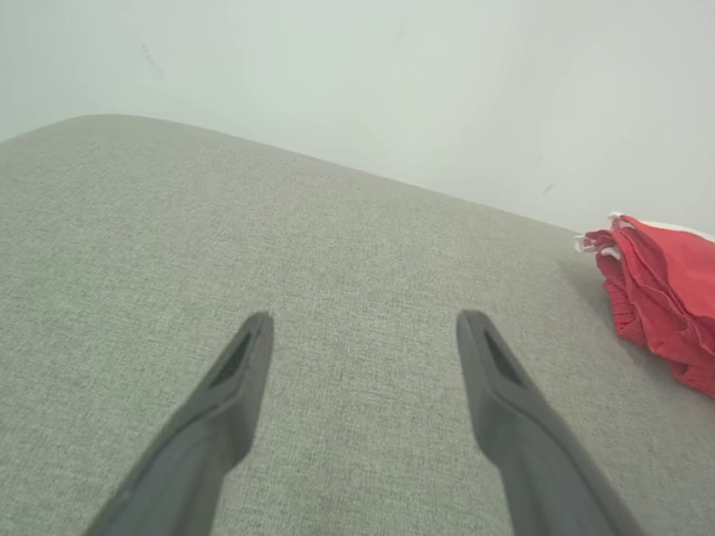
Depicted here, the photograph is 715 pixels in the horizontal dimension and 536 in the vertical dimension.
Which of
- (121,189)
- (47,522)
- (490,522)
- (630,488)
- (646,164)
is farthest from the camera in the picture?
(646,164)

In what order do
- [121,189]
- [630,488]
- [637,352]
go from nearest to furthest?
[630,488] → [637,352] → [121,189]

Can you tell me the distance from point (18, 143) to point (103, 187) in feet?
0.423

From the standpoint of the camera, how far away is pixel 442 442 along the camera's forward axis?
217 millimetres

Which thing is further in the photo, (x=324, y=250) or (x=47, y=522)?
(x=324, y=250)

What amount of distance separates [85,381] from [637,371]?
0.321 metres

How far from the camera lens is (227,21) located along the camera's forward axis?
24.42 inches

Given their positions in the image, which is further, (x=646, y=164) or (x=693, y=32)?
(x=646, y=164)

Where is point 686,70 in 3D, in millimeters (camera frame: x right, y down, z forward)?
(428, -258, 606)

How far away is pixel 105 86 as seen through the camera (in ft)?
2.178

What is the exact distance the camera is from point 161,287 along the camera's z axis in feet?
0.853

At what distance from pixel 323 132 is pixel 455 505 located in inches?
22.62

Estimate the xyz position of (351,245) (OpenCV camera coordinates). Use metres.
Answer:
(-0.004, -0.016, 0.337)

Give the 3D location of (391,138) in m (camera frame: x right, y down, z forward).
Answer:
(0.049, -0.183, 0.676)

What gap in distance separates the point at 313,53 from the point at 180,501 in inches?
25.64

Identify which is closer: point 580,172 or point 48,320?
point 48,320

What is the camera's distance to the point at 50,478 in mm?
170

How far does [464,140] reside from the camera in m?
0.669

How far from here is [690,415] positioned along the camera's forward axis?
0.269 meters

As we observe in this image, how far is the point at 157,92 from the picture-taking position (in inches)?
26.15

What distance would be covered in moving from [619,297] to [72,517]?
353 millimetres

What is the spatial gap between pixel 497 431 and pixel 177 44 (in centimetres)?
69.6

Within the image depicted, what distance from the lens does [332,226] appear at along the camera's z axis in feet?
1.171
